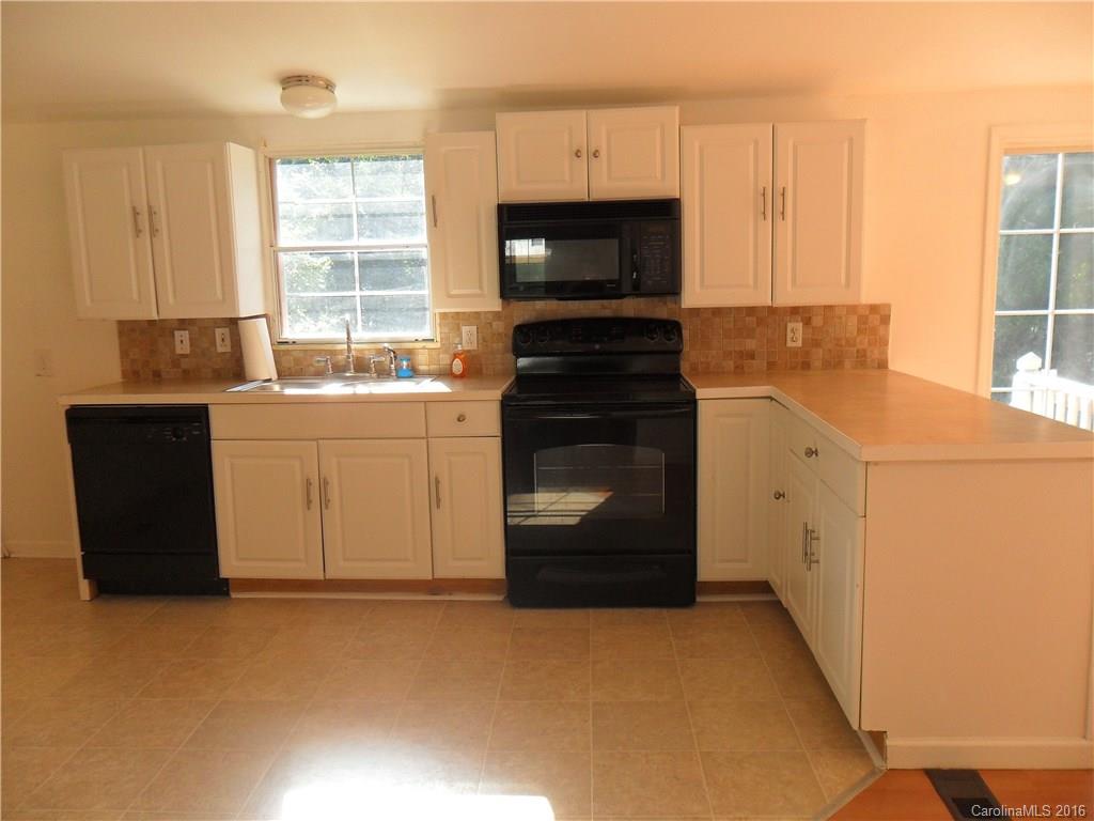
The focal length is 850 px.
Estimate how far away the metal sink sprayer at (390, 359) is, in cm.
399.1
